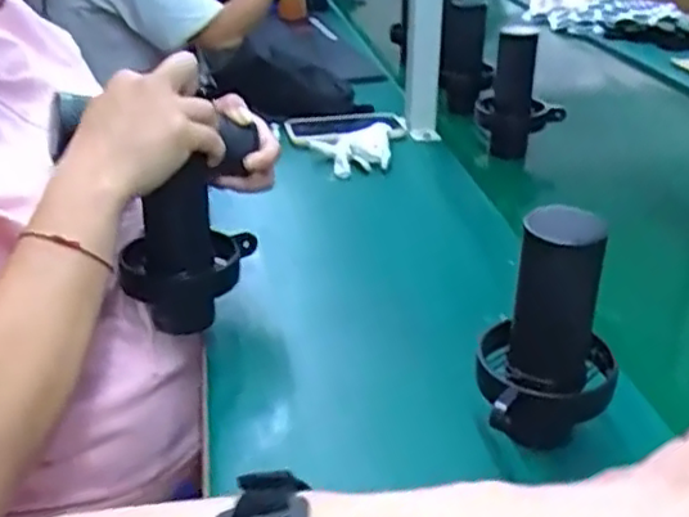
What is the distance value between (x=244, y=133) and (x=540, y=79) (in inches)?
60.61

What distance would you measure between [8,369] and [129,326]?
16.5 centimetres

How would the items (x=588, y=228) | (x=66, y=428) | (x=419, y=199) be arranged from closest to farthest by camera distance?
(x=588, y=228), (x=66, y=428), (x=419, y=199)

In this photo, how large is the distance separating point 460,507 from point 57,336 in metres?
0.327

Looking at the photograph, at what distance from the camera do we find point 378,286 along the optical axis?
1135 mm

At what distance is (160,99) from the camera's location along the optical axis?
556mm

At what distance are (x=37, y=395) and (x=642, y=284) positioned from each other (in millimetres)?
1251

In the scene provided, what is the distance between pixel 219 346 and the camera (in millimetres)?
670

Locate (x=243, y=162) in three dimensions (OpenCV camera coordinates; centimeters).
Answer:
(-8.9, -8.5, 67.1)

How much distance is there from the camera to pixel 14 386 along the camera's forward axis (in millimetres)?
485

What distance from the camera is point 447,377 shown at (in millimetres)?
1173

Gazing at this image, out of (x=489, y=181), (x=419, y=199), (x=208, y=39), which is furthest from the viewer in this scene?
(x=208, y=39)

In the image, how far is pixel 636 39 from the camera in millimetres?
1652

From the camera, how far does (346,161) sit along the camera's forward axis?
3.304 ft

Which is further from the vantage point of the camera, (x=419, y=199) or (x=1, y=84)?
(x=419, y=199)

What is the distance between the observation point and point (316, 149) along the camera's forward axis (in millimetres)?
1068

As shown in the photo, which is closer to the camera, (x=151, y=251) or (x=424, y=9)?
(x=151, y=251)

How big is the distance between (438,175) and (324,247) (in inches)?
7.69

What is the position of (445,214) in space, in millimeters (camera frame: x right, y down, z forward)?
(149, -65, 1113)

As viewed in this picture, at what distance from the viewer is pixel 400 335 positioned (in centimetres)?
116.0

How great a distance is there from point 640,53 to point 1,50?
1309 millimetres

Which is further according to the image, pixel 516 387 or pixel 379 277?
pixel 379 277

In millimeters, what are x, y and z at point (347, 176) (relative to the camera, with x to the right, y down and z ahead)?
(4, -109, 1011)
